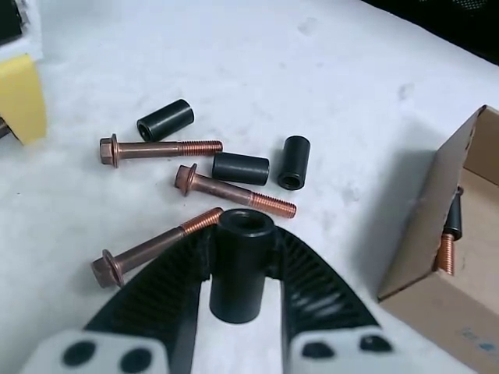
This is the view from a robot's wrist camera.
How wide must the gripper open to fit around the black sleeve (inches)?
0.7 inches.

What's the depth of the black sleeve in this frame (inches)?
4.8 inches.

Please tell me how long the black sleeve is. I need it in inches.
1.7 inches.

